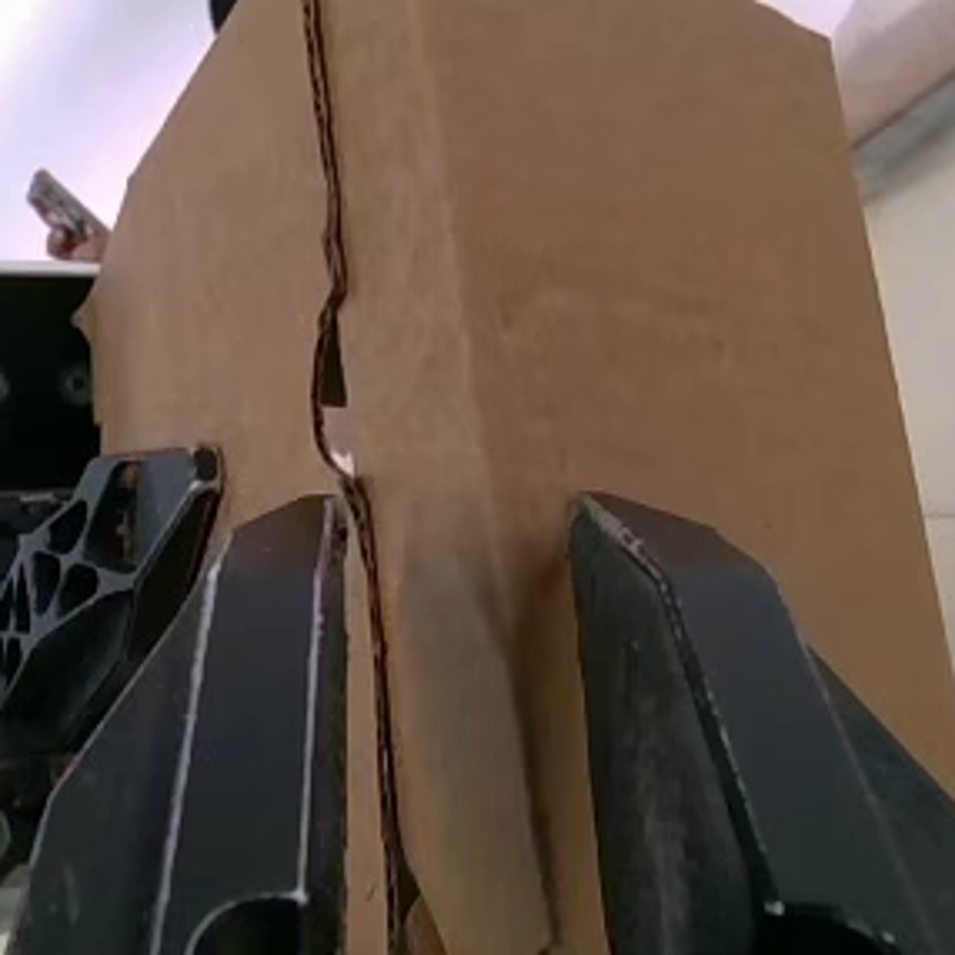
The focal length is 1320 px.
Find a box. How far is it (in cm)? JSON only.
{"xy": [589, 272], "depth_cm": 11.3}
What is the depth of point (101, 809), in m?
0.07
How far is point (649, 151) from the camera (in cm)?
12.1
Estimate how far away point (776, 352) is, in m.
0.13
